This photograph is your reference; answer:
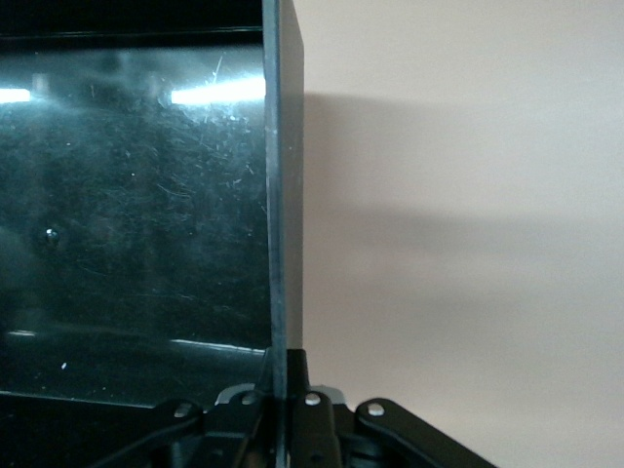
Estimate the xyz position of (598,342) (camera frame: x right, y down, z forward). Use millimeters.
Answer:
(248, 94, 326)

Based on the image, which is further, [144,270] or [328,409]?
[144,270]

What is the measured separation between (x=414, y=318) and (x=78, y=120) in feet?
0.927

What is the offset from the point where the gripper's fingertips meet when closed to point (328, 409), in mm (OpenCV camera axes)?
(15, -7, -49)

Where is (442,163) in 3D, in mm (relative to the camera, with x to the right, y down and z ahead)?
(101, -57, 299)

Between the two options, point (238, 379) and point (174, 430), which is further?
point (238, 379)

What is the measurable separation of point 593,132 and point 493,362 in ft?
0.675

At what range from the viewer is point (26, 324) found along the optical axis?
24.4 centimetres

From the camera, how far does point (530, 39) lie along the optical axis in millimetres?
280

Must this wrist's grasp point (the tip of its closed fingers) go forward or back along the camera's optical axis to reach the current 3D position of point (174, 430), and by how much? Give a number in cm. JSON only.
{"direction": "back", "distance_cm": 6.1}

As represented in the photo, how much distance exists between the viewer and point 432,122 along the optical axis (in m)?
0.292

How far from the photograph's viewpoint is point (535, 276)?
31.5 cm

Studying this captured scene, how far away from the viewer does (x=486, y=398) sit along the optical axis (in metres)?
0.338

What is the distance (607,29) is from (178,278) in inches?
13.85

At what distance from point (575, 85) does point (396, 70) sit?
138 mm

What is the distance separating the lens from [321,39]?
28.2 centimetres

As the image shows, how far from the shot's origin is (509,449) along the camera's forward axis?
1.143 ft

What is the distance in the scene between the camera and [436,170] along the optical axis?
11.79 inches

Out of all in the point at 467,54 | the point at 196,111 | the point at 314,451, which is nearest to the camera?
the point at 314,451

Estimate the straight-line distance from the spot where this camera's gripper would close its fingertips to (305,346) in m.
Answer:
0.171

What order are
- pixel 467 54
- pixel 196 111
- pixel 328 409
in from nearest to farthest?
pixel 328 409 → pixel 196 111 → pixel 467 54

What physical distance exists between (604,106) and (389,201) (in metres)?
0.179

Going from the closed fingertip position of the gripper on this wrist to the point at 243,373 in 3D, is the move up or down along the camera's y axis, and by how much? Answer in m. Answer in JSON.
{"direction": "down", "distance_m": 0.024}

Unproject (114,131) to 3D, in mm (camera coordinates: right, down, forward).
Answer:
(-113, -59, 212)

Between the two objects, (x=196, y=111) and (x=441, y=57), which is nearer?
(x=196, y=111)

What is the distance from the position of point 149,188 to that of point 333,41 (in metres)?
0.174

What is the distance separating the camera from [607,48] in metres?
0.280
